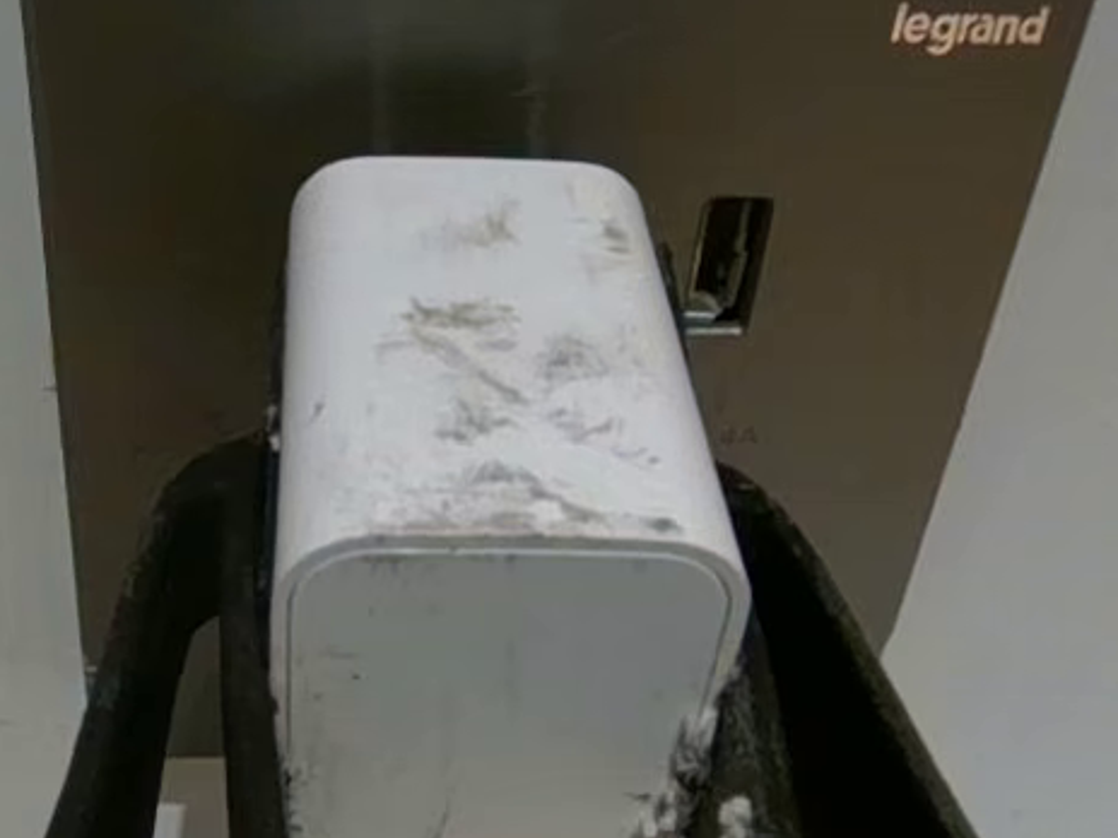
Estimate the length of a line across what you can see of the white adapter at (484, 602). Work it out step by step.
Physical span ≈ 2.9 cm
Opposite edges: (273, 598), (745, 607)
Span in the image = √((745 - 273)² + (607 - 598)²) = 472 px
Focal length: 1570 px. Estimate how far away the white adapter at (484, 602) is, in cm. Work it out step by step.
Distance = focal length × physical span / span in the image = 1570 × 2.9 / 472 = 9.6 cm
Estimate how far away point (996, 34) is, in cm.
12.3
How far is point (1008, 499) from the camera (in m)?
0.162
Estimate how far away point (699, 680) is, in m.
0.102
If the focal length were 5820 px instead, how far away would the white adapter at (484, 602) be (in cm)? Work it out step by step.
Distance = focal length × physical span / span in the image = 5820 × 2.9 / 472 = 35.8 cm
